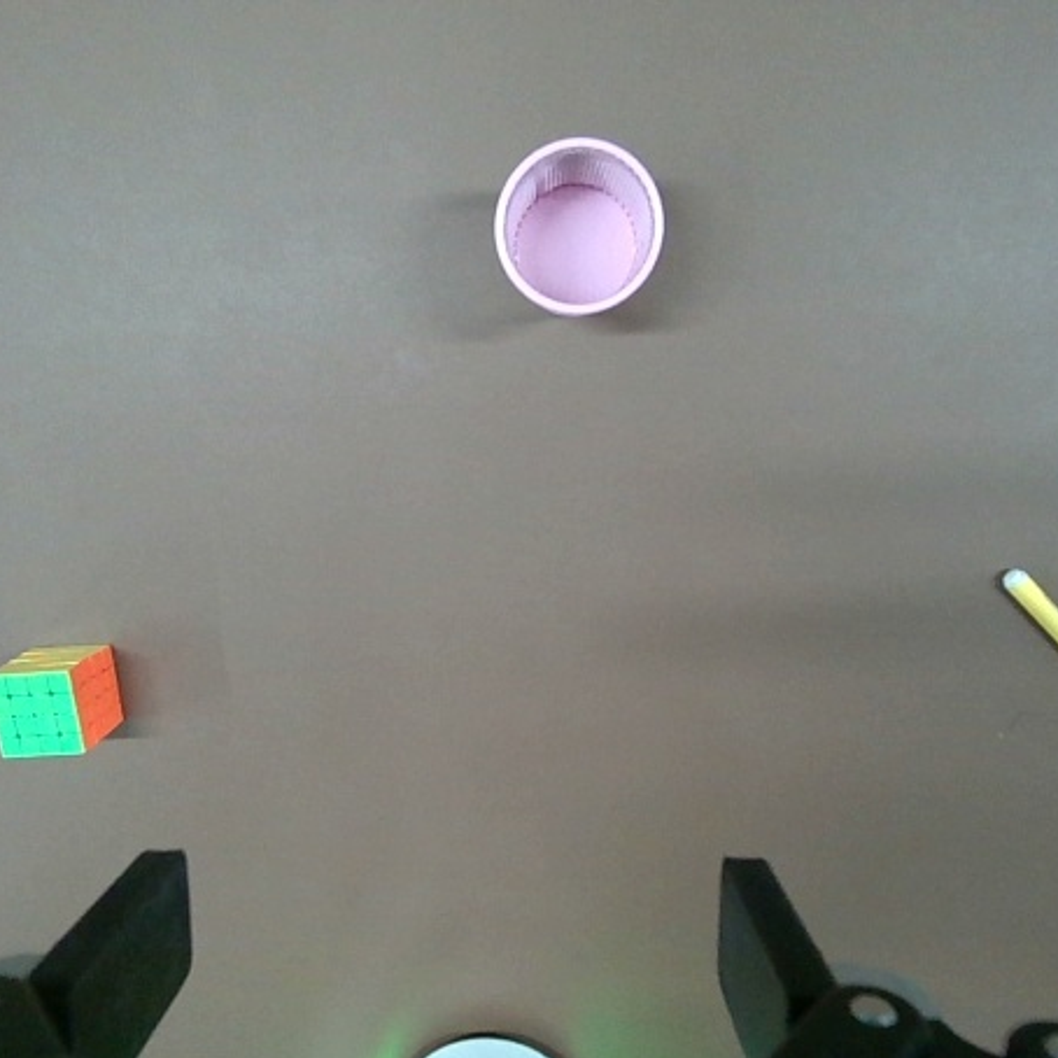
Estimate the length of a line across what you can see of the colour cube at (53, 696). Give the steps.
Actual size ≈ 7.4 cm
Edge pixels: (47, 649), (61, 753)
Apparent size = √((61 − 47)² + (753 − 649)²) = 105 px
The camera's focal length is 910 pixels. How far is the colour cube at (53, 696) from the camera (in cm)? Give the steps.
Distance from the camera = focal length × actual size / apparent size = 910 × 7.4 / 105 = 64.1 cm
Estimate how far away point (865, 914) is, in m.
0.670
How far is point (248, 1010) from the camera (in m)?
0.713
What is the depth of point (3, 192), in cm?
58.4
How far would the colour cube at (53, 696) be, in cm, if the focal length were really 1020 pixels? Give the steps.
Distance from the camera = focal length × actual size / apparent size = 1020 × 7.4 / 105 = 71.9 cm
